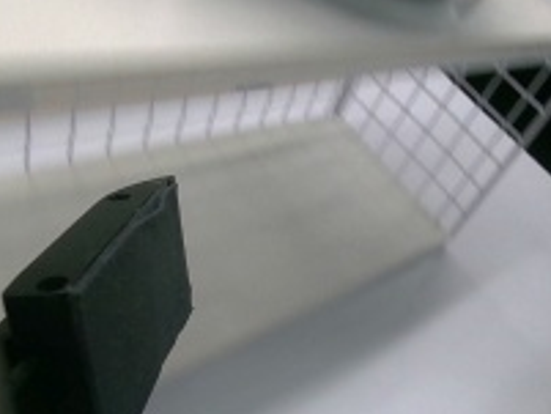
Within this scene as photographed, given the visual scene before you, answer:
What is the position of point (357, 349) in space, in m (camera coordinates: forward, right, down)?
(0.373, 0.053, 0.091)

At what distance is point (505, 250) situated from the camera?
50.3 cm

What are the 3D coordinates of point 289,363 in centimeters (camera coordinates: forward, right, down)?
(34.9, 0.9, 9.2)

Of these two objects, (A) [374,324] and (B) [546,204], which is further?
(B) [546,204]

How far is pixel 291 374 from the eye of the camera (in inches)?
13.54

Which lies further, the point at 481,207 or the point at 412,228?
the point at 481,207

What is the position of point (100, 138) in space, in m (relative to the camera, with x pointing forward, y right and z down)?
(0.412, -0.114, -0.045)

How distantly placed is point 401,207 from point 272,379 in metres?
0.195

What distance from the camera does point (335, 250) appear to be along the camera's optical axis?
40.8cm

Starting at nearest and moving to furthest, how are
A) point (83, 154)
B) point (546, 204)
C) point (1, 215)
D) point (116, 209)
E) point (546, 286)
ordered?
1. point (116, 209)
2. point (1, 215)
3. point (83, 154)
4. point (546, 286)
5. point (546, 204)

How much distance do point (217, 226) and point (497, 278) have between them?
0.784 feet

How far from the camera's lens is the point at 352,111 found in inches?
21.87

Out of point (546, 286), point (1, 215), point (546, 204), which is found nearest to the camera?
point (1, 215)

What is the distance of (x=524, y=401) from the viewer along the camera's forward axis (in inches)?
15.26

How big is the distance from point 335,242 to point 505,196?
24.5 cm

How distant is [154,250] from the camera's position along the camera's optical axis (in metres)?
0.097

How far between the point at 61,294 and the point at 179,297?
1.37 inches

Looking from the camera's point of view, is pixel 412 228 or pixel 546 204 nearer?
pixel 412 228

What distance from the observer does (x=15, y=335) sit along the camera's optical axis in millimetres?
76

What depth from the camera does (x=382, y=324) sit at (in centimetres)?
39.4

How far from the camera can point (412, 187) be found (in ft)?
1.694

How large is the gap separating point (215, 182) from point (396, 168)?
0.612ft

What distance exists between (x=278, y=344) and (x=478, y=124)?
0.398m
